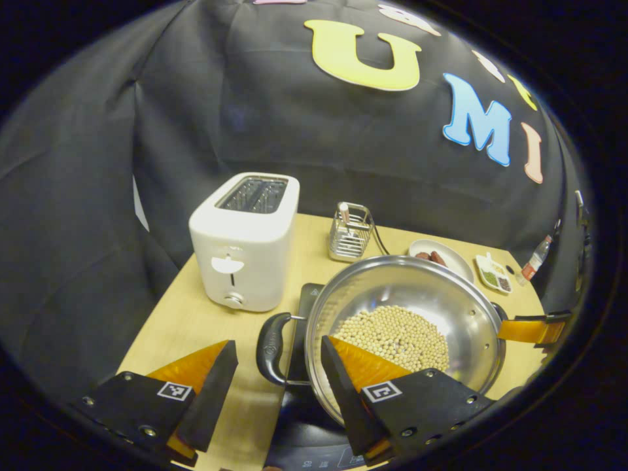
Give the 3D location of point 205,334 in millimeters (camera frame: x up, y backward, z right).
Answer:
(-171, -250, -157)

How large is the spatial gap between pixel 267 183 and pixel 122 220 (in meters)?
0.475

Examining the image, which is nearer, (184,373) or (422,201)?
(184,373)

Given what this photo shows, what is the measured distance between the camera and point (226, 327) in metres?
0.272

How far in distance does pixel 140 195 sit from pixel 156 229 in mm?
168

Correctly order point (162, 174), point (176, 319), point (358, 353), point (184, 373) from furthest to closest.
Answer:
point (162, 174), point (176, 319), point (358, 353), point (184, 373)

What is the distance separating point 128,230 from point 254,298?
0.510m

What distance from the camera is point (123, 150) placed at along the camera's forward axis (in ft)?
1.190

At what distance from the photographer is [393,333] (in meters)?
0.247

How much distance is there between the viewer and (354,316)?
26.4 centimetres

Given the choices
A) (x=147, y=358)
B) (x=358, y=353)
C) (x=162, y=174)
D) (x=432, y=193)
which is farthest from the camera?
(x=432, y=193)

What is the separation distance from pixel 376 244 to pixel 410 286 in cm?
27.5

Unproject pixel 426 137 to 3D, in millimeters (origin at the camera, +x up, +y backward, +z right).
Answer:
(331, -500, 356)

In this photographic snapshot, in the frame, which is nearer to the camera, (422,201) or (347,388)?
(347,388)

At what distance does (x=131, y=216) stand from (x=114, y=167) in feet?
0.626

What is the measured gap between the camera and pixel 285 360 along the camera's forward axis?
0.243m

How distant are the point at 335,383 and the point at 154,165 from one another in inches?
28.74

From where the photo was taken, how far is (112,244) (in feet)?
1.266

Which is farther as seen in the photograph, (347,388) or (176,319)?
(176,319)

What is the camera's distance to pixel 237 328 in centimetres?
27.5

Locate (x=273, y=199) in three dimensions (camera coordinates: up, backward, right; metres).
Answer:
(0.062, -0.304, -0.059)

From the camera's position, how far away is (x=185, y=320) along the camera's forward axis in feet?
0.857

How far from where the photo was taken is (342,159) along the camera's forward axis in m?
0.552
